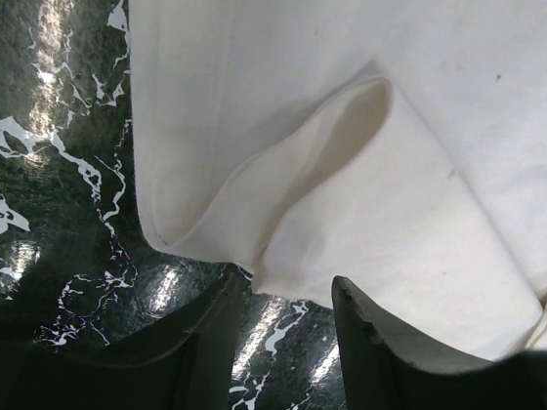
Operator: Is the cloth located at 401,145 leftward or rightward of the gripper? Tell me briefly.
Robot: Confirmed: right.
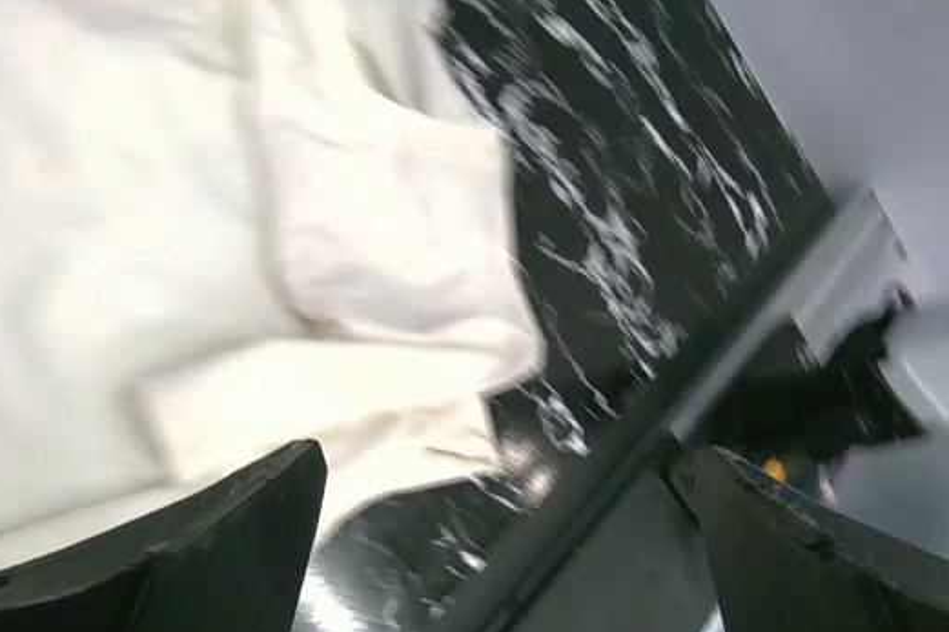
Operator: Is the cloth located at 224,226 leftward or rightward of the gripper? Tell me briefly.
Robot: Confirmed: left.
